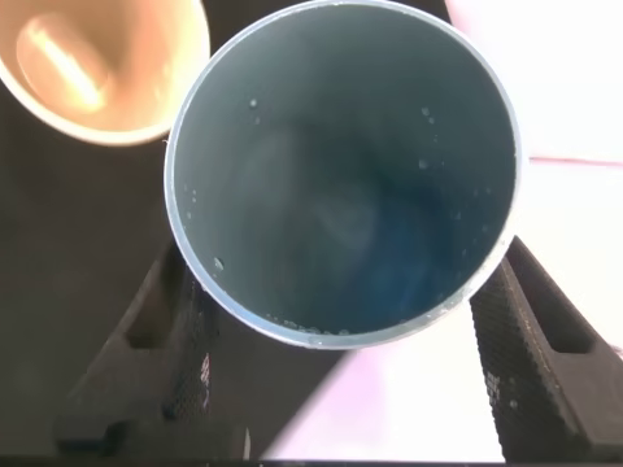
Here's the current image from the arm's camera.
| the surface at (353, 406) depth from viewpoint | 0.423 meters |
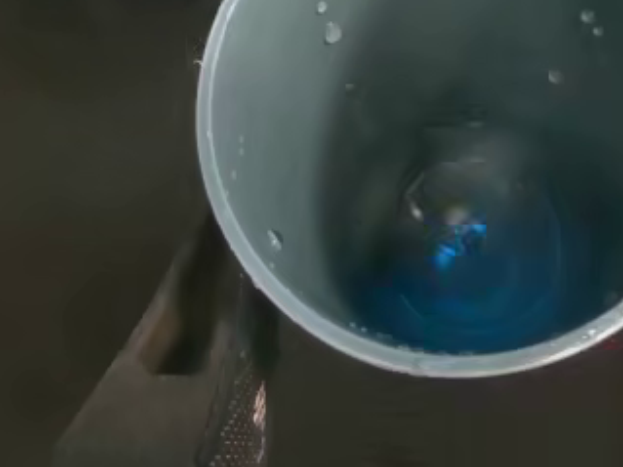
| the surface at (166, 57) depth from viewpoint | 0.288 meters |
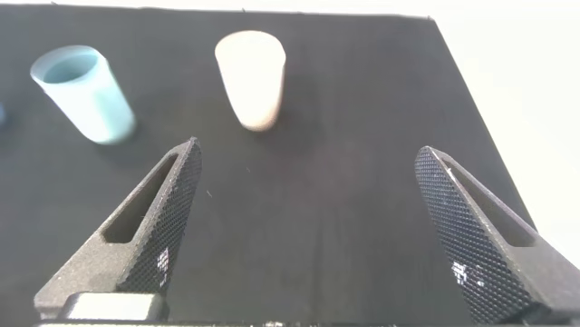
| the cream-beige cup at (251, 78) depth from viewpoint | 0.339 meters |
